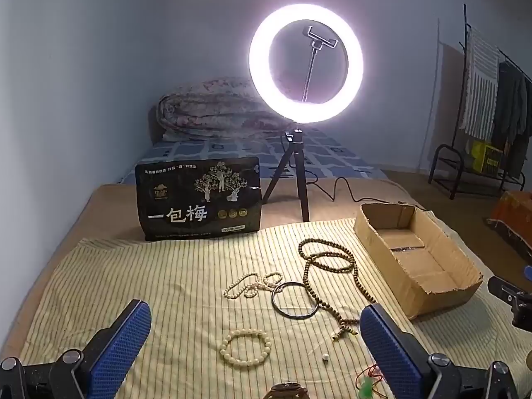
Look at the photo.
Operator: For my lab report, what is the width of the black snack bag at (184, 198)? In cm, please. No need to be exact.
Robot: 15cm
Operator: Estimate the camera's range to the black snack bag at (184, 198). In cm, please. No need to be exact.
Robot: 46cm
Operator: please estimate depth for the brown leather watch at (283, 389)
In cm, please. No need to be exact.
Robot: 23cm
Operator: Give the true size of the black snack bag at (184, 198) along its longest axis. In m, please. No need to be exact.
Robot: 0.23m
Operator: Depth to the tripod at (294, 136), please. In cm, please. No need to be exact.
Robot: 51cm
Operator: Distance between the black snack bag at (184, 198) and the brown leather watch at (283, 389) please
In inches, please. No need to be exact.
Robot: 14in
